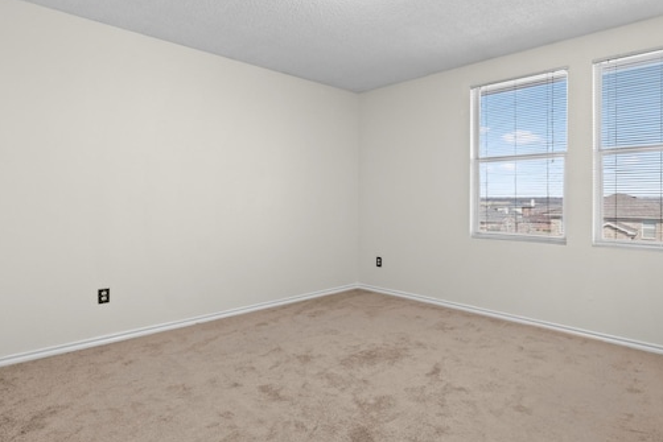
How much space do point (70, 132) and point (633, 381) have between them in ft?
14.0

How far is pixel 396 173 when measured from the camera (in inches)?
194

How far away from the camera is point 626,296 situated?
127 inches

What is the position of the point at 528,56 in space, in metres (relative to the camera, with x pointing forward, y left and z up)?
(3.74, -1.83, 1.53)

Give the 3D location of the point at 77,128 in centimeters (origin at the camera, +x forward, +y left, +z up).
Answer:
(329, 194, 71)

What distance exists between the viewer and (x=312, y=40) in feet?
11.9

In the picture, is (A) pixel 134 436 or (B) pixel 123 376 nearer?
(A) pixel 134 436

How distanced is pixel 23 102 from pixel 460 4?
3170 millimetres

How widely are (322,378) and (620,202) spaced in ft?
8.93

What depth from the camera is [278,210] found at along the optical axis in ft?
15.2

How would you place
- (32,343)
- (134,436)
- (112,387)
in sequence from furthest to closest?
1. (32,343)
2. (112,387)
3. (134,436)

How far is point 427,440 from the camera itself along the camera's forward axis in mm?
2038

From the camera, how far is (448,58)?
4002 millimetres

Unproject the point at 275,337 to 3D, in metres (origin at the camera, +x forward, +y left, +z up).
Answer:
(3.60, 0.46, -0.96)

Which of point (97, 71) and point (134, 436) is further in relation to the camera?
point (97, 71)

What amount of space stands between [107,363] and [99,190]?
51.8 inches

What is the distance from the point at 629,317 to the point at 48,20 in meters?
4.92

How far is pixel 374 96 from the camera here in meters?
5.15

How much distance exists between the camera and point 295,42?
3.69 metres

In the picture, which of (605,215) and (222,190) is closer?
(605,215)

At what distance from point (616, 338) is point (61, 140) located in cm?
455

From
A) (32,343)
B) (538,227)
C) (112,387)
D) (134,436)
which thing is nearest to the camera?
(134,436)

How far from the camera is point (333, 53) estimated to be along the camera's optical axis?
3924 mm
